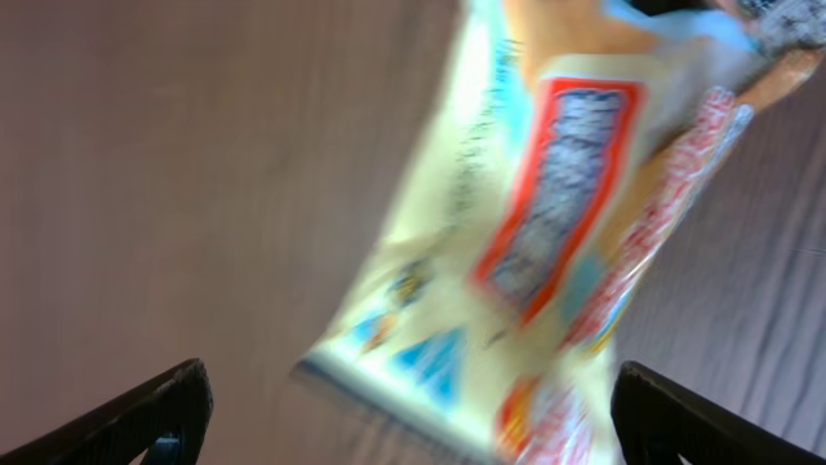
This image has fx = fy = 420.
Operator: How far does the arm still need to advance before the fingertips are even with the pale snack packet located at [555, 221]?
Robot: Counting only the direction the gripper points, the pale snack packet located at [555, 221] is ahead of the jaw tips by 7.2 centimeters.
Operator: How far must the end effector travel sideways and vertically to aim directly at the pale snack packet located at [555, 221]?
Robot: Lining the jaws up with the pale snack packet located at [555, 221] requires a translation of 5.4 centimeters right and 0.9 centimeters up.
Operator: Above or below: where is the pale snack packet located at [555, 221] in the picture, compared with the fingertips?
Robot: In the picture, the pale snack packet located at [555, 221] is above the fingertips.
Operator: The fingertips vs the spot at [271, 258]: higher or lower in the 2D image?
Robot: The fingertips are lower in the 2D image.
